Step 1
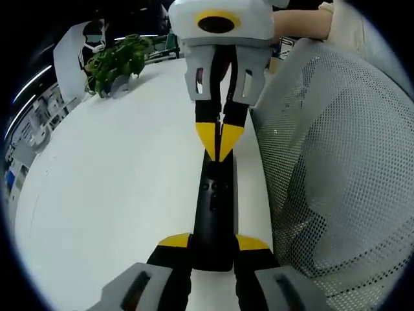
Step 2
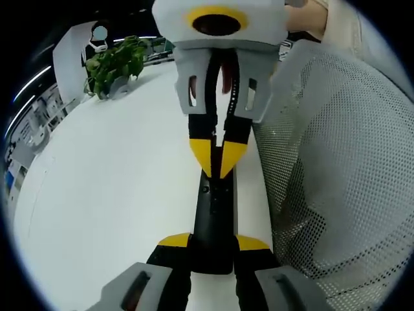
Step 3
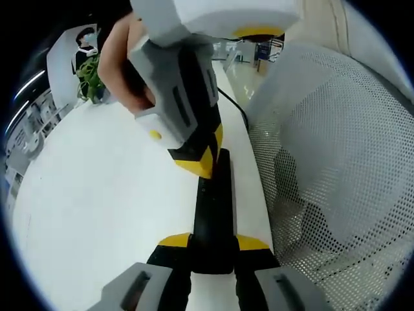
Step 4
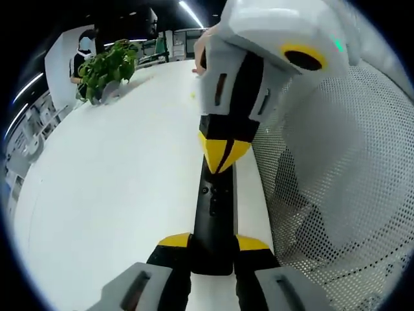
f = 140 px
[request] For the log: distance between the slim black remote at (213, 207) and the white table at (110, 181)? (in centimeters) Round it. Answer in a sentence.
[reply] It comes to 16 centimetres.
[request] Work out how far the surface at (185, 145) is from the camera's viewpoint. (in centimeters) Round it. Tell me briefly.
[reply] 21 centimetres or so.
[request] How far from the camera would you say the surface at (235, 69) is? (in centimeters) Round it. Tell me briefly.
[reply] Roughly 8 centimetres.
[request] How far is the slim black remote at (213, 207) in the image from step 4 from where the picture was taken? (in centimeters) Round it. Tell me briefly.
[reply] About 13 centimetres.
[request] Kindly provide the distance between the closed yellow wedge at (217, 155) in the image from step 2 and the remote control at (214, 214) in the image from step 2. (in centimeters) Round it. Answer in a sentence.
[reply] It's about 6 centimetres.
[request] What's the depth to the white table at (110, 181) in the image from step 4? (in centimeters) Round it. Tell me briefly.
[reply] Roughly 16 centimetres from the viewpoint.
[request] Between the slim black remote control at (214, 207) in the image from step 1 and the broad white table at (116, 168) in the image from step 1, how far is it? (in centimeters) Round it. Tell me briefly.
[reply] Roughly 17 centimetres.
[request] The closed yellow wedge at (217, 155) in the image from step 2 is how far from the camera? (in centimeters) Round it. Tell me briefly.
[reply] 15 centimetres or so.
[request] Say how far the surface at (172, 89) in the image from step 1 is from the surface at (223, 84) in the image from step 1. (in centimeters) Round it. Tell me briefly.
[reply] Close to 17 centimetres.
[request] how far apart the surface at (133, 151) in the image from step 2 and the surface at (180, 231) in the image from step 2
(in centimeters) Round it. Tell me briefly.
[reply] Looks like 16 centimetres.
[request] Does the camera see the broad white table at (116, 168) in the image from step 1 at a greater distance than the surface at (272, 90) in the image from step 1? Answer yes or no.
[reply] no
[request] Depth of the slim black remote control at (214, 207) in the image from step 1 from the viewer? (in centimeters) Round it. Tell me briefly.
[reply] Approximately 13 centimetres.
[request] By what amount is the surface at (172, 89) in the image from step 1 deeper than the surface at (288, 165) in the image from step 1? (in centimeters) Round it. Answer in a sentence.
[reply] It's 21 centimetres farther away.
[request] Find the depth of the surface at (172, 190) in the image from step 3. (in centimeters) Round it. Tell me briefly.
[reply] Roughly 16 centimetres.
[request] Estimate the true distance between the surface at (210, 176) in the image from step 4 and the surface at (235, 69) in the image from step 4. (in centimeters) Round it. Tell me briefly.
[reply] Around 11 centimetres.
